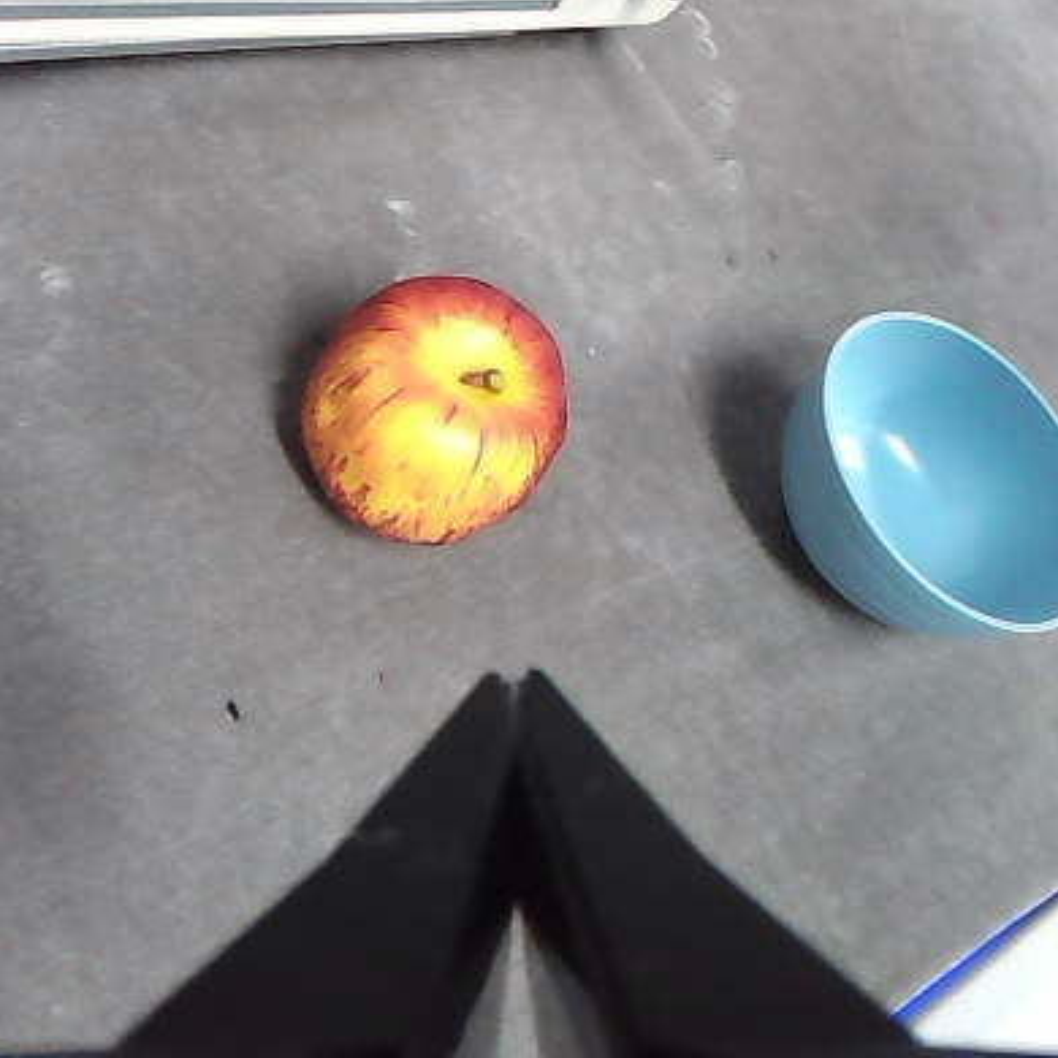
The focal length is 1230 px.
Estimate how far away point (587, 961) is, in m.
0.073
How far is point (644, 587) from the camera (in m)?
0.409
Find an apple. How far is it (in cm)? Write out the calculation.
Location: (435, 410)
Edges: (363, 525), (506, 297)
Size in pixels = √((506 − 363)² + (525 − 297)²) = 269 px
Physical size ≈ 7.7 cm
Distance = focal length × physical size / size in pixels = 1230 × 7.7 / 269 = 35.2 cm
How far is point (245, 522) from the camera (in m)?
0.356
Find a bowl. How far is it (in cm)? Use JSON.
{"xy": [945, 473], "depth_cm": 47.8}
